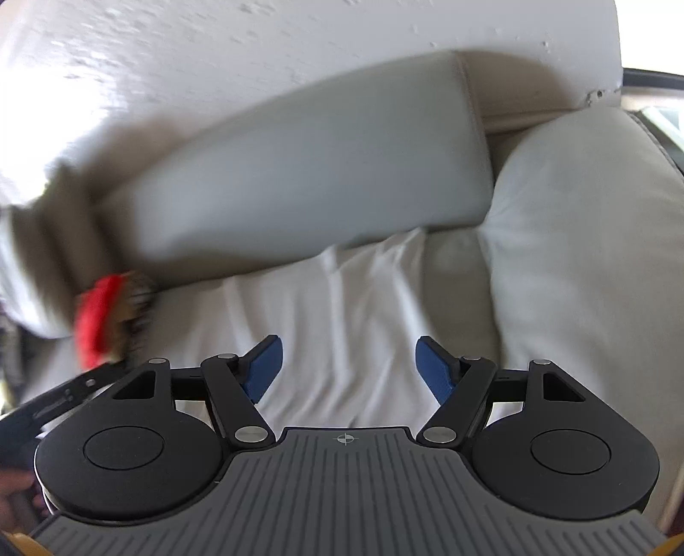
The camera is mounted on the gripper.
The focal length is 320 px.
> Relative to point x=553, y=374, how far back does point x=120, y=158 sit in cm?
51.4 cm
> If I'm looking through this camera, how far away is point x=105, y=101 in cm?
47.5 cm
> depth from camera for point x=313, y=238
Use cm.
50.1 cm
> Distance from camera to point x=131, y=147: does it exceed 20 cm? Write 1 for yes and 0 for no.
1
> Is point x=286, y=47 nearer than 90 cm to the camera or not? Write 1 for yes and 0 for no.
1
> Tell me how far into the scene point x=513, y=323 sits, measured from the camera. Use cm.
30.2 cm
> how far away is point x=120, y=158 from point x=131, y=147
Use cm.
5.4 cm
